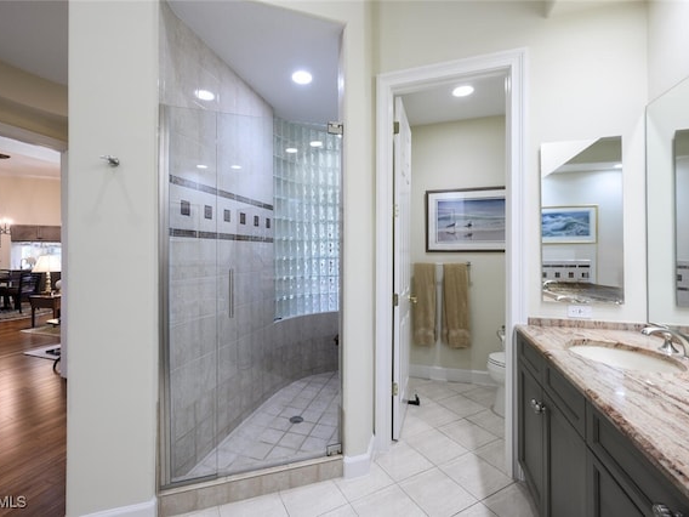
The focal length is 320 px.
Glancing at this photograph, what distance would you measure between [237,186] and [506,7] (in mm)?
1943

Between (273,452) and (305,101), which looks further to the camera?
(305,101)

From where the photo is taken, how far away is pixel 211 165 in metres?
1.98

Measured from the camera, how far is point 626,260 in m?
1.74

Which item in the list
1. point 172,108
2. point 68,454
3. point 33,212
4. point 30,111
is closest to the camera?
point 68,454

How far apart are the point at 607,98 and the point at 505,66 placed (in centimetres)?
54

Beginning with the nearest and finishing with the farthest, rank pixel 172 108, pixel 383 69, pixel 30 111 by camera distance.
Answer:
pixel 172 108
pixel 383 69
pixel 30 111

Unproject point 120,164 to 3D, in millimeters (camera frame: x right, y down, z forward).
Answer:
(-1020, -427, 1413)

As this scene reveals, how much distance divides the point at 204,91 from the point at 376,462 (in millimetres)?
2591

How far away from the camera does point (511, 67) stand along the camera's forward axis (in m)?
1.84

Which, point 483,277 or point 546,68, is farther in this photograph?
point 483,277

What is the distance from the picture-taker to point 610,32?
1.74 meters

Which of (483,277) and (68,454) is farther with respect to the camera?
(483,277)

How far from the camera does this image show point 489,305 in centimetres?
319

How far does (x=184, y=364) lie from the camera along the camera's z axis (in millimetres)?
1735

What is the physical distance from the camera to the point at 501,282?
314 centimetres

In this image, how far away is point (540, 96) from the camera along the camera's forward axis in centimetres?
182

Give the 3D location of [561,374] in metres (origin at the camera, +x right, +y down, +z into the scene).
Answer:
(0.77, 0.41, 1.18)

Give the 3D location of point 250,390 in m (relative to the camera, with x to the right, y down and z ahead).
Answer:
(-0.71, 0.99, 2.38)

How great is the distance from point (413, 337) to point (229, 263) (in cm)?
205

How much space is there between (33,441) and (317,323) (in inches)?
83.5

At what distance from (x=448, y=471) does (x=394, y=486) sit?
358mm

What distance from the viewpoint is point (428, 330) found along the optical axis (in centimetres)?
325
